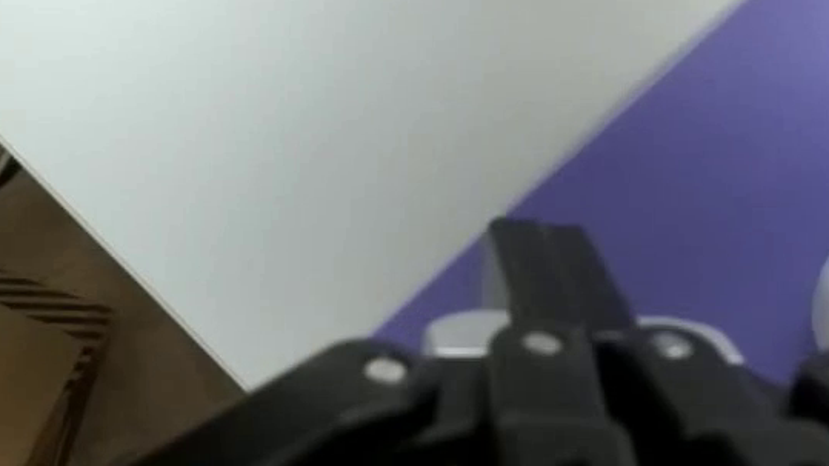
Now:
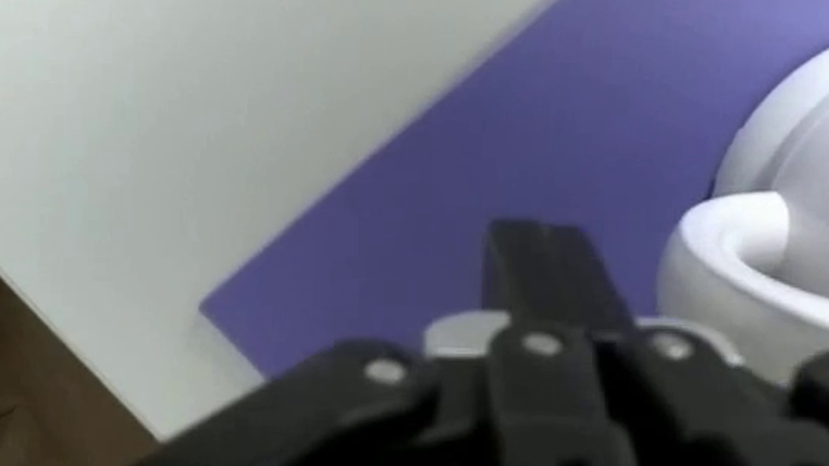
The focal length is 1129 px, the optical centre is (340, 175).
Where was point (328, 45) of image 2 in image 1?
[476, 99]
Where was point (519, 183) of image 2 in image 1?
[659, 222]
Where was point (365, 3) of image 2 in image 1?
[510, 60]
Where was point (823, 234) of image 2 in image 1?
out of view
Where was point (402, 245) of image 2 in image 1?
hidden
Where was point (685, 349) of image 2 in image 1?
on the gripper
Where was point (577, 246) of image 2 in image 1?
on the gripper
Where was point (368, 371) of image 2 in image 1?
on the gripper
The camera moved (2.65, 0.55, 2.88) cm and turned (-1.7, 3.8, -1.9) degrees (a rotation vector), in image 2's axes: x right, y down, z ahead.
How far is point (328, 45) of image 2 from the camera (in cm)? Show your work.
Same point in image 1: (476, 99)
Lens distortion: small
Corrected for the turn = (476, 99) rotated by (1.7, -3.8, 1.9) degrees = (404, 69)
Parallax in x = 404 - 328 = 76 px
Pixels from centre = 404 - 340 = 64 px
Depth = (focal length × move right - pixels from centre × move ahead) / parallax = (1129 × 2.65 - 64 × 2.88) / 76 = (2991.85 - 184.32) / 76 = 2807.53 / 76 = 36.9 cm
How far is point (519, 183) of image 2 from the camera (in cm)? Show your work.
Same point in image 1: (659, 222)
Lens distortion: small
Corrected for the turn = (659, 222) rotated by (1.7, -3.8, 1.9) degrees = (578, 197)
Parallax in x = 578 - 519 = 59 px
Pixels from centre = 578 - 340 = 238 px
Depth = (focal length × move right - pixels from centre × move ahead) / parallax = (1129 × 2.65 - 238 × 2.88) / 59 = (2991.85 - 685.44) / 59 = 2306.41 / 59 = 39.1 cm
